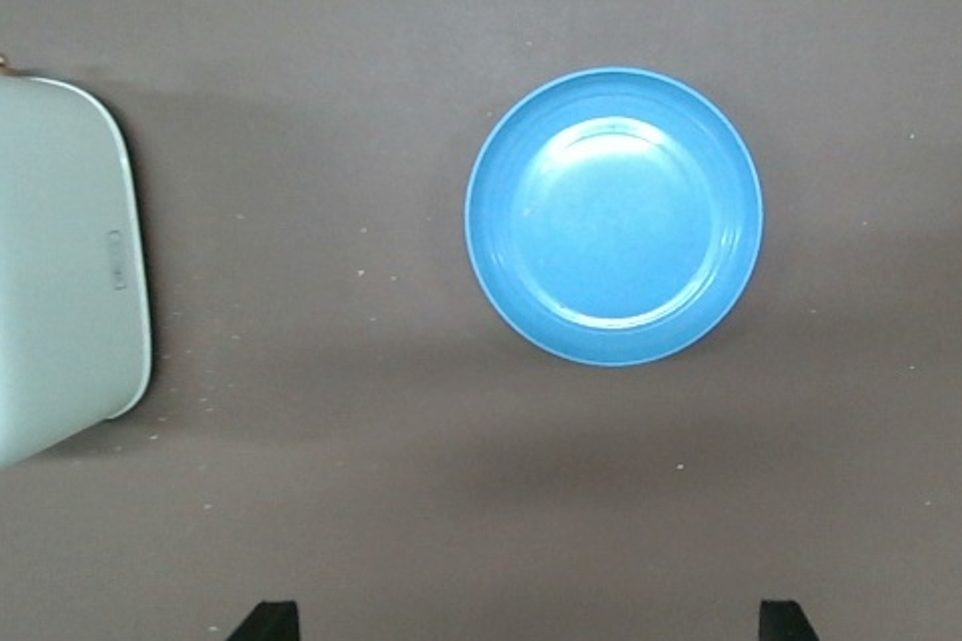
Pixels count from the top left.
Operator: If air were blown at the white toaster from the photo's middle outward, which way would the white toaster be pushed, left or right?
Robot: left
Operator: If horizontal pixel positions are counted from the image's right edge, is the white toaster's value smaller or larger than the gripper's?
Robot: larger
